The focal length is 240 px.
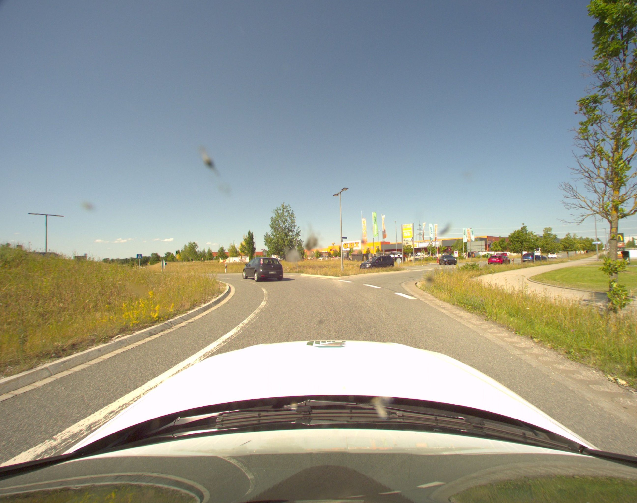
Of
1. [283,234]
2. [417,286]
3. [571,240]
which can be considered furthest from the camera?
[571,240]

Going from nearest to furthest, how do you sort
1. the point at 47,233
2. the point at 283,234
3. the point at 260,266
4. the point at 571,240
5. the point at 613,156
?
the point at 613,156, the point at 260,266, the point at 47,233, the point at 283,234, the point at 571,240

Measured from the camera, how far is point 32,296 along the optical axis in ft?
18.2

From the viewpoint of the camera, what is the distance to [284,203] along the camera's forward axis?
139ft

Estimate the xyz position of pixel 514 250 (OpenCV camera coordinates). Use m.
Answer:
(23.24, 0.03, 28.97)

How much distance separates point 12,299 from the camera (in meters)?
5.40

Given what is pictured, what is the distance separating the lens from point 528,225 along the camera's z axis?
94.6ft

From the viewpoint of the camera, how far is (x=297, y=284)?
12.6 meters

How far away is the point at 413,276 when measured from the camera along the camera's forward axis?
1833 centimetres

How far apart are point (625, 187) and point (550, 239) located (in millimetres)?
42839

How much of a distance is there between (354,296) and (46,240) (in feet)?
122

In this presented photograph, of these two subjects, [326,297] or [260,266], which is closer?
[326,297]

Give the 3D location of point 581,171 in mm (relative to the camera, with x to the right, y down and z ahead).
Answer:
(4631, -1395, 4264)

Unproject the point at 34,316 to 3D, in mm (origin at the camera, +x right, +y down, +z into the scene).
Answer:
(-5966, 1356, 4920)

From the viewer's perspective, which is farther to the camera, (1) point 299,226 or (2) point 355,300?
(1) point 299,226

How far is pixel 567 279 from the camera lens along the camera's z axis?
12.1 metres

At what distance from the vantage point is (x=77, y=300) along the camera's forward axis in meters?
5.89

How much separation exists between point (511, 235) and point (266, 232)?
35811mm

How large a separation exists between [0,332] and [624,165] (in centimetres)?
1045

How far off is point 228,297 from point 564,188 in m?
9.23

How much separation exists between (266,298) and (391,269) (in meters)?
17.5

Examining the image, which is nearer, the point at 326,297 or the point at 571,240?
the point at 326,297

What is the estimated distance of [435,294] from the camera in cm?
835
